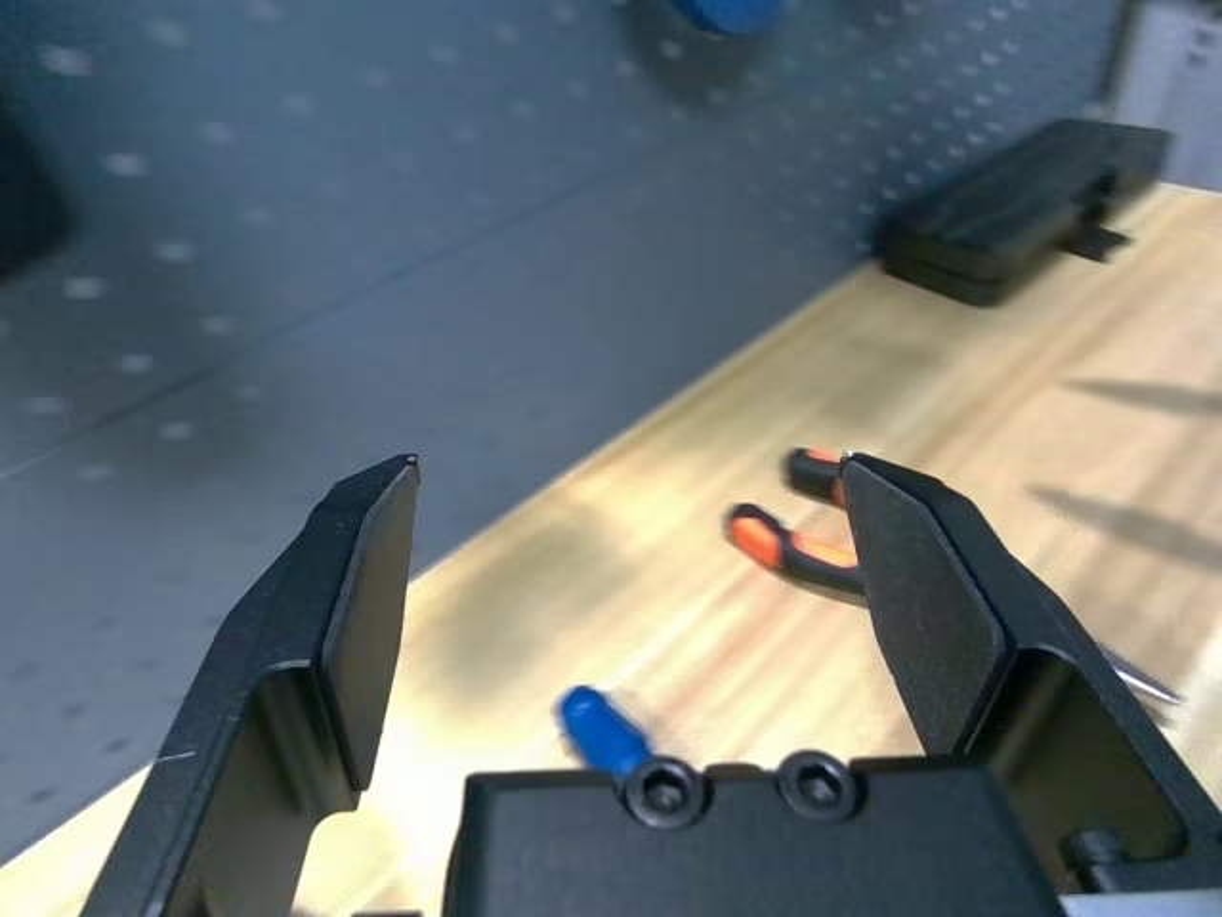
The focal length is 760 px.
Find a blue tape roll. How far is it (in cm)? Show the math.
Position in the image: (604, 736)
Endpoints: (580, 753), (619, 714)
Apparent span = √((619 − 580)² + (753 − 714)²) = 55 px
Real span ≈ 1.8 cm
Depth = focal length × real span ÷ apparent span = 760 × 1.8 ÷ 55 = 24.9 cm
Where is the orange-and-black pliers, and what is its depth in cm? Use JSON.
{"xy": [808, 562], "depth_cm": 30.1}
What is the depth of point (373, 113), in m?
0.23
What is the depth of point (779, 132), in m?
0.37
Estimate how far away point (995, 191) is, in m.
0.48
